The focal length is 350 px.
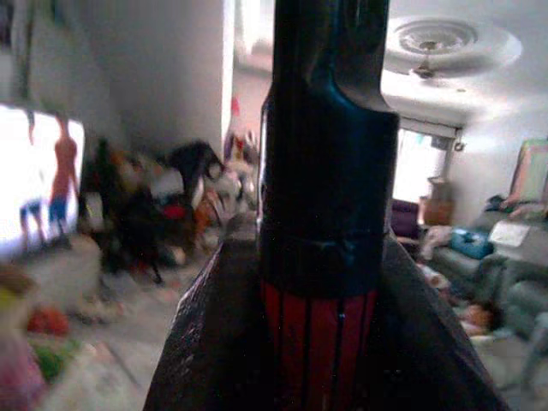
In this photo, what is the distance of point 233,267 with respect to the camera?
0.066 m

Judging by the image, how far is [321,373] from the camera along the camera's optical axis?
6.2 centimetres

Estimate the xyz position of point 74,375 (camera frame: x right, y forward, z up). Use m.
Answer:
(-0.519, 0.902, -0.438)

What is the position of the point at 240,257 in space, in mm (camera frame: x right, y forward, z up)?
(-7, 67, -10)

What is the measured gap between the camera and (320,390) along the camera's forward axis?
0.063 metres

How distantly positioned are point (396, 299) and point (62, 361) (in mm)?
1095

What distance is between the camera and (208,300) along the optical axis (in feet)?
0.199

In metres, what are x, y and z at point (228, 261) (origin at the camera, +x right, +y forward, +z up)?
(-0.009, 0.067, -0.011)

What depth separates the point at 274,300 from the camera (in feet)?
0.200

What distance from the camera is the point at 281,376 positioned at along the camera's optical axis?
2.49 inches

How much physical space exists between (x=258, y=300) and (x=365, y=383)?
0.024 metres

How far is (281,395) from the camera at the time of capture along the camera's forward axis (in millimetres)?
64

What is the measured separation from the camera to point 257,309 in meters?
0.061

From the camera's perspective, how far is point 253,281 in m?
0.064
